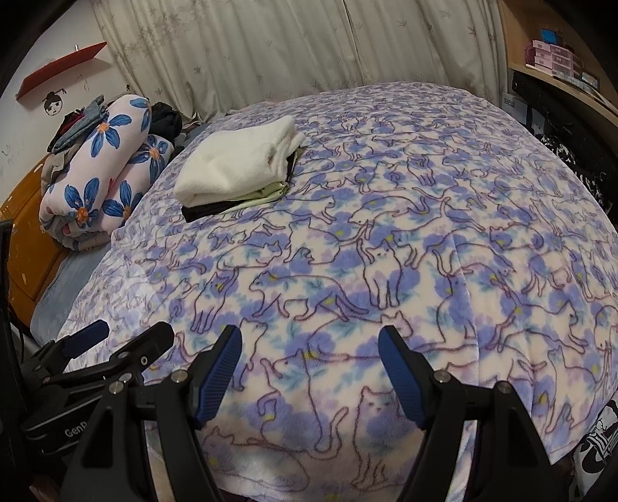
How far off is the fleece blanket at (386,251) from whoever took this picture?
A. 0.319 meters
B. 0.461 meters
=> A. 0.319 meters
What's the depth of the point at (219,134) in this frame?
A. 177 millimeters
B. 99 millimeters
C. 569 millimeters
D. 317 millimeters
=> C. 569 millimeters
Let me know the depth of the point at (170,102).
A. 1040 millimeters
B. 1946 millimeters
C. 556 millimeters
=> A. 1040 millimeters
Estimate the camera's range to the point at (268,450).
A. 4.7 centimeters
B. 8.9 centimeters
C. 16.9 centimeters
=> C. 16.9 centimeters
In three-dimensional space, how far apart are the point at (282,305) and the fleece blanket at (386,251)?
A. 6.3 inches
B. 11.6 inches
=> A. 6.3 inches
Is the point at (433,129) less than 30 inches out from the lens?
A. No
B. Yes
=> B. Yes
